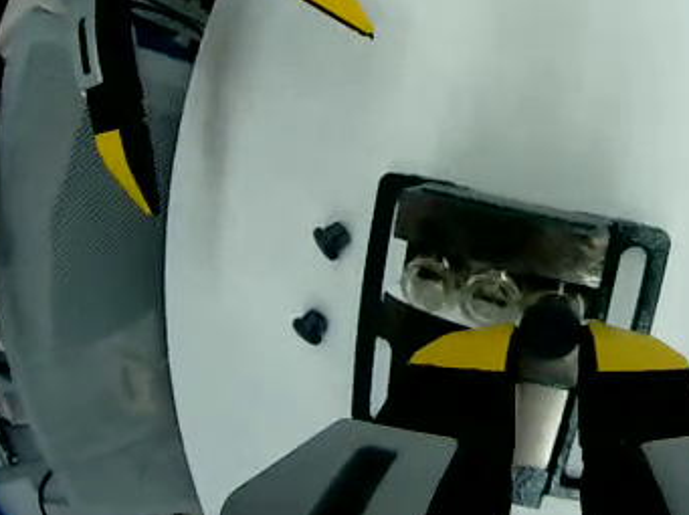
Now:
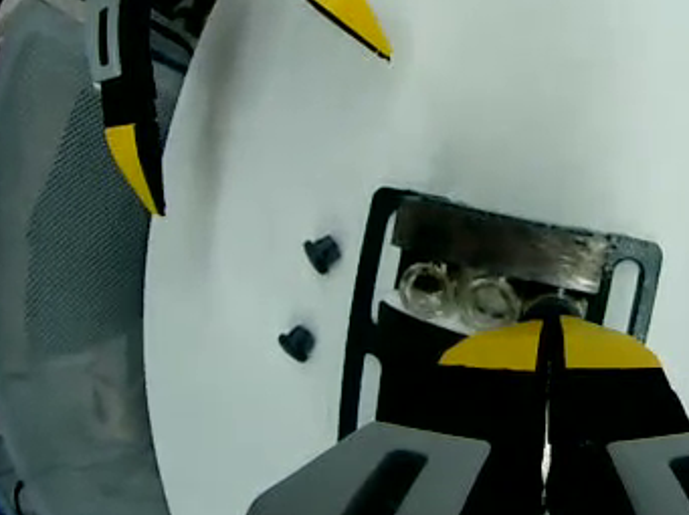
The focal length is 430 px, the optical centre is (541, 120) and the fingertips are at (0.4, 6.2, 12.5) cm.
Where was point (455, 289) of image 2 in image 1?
[457, 282]
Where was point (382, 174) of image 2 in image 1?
[388, 159]
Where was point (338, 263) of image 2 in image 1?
[348, 249]
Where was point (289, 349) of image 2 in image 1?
[302, 332]
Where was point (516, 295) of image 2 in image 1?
[517, 290]
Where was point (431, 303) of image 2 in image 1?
[435, 296]
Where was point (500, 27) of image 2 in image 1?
[497, 3]
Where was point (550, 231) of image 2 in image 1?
[552, 223]
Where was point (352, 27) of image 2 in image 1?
[327, 7]
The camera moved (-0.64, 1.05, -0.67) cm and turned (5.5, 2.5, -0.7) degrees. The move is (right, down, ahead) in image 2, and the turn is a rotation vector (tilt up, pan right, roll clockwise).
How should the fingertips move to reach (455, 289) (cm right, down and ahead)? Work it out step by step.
Same point in image 1: (457, 282)
Lens distortion: small
Without the rotation = (457, 282) rotated by (-5.5, -2.5, 0.7) degrees = (431, 332)
Disparity in y = 332 - 289 = 43 px
Pixels from centre = 332 - 120 = 212 px
Depth = (focal length × move down - pixels from centre × move ahead) / disparity = (430 × 1.05 - 212 × (-0.67)) / 43 = (451.5 - (-142.04)) / 43 = 593.54 / 43 = 13.8 cm
Right of the camera ≈ -3.0 cm
Down from the camera ≈ 5.9 cm
Offset = (right, down, depth) - fingertips = (-3.0, 5.9, 13.8) - (0.4, 6.2, 12.5) = (-3.4, -0.3, 1.3) cm
Between the fingers? maybe
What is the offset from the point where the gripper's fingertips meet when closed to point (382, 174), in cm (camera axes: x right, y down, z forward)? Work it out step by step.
Same point in image 1: (388, 159)
Lens distortion: small
Without the rotation = (388, 159) rotated by (-5.5, -2.5, 0.7) degrees = (364, 200)
Disparity in y = 200 - 174 = 26 px
Pixels from centre = 200 - 120 = 80 px
Depth = (focal length × move down - pixels from centre × move ahead) / disparity = (430 × 1.05 - 80 × (-0.67)) / 26 = (451.5 - (-53.6)) / 26 = 505.1 / 26 = 19.4 cm
Right of the camera ≈ -7.6 cm
Down from the camera ≈ 2.6 cm
Offset = (right, down, depth) - fingertips = (-7.6, 2.6, 19.4) - (0.4, 6.2, 12.5) = (-8.0, -3.6, 6.9) cm
Between the fingers? no
